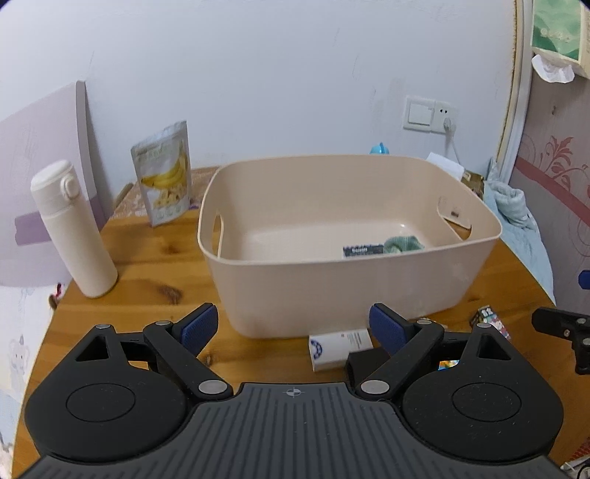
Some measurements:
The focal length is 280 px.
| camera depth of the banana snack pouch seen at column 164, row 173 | 40.0 cm. |
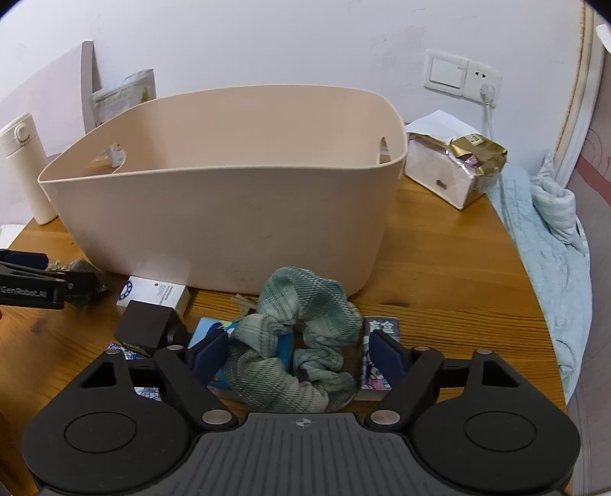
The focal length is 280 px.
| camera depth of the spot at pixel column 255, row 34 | 41.9 cm. |
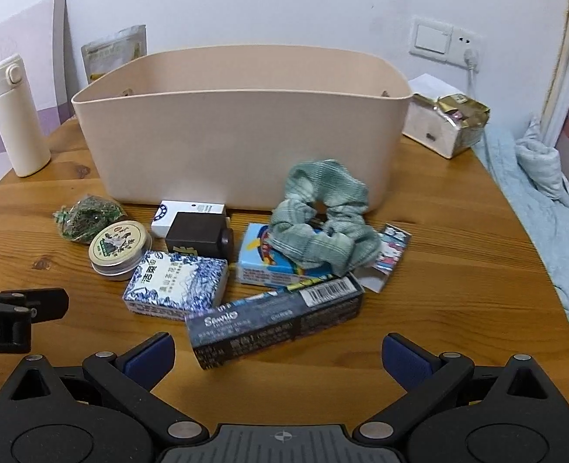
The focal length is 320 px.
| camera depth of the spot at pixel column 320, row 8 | 53.9 cm. |
